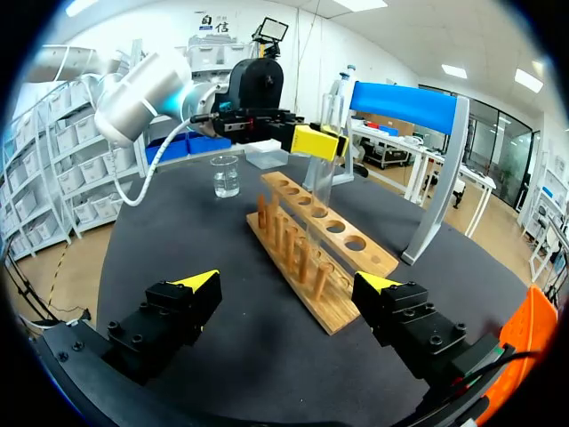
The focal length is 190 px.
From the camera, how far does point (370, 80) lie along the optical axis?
9.345 ft

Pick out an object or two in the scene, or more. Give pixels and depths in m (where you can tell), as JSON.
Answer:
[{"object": "beaker", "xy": [226, 175]}, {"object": "rack", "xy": [324, 253], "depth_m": 0.256}]

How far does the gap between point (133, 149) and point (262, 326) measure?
2128 millimetres

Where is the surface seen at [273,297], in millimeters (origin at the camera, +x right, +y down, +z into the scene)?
(-18, 110, 210)

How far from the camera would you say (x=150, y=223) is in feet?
1.04

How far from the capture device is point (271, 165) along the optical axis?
581mm

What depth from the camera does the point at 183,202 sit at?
0.40 meters

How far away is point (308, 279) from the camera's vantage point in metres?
0.22

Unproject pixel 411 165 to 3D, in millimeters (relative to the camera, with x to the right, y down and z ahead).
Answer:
(2738, -945, 3457)

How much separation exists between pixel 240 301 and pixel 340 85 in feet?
1.33

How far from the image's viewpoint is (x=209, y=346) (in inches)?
5.73

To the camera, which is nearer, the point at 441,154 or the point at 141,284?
the point at 141,284

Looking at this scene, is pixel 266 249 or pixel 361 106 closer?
pixel 266 249

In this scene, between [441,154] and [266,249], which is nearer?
[266,249]

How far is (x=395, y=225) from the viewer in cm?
33.8

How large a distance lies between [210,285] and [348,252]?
4.80 inches

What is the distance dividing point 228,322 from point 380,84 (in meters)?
0.45

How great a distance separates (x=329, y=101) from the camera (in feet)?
0.50
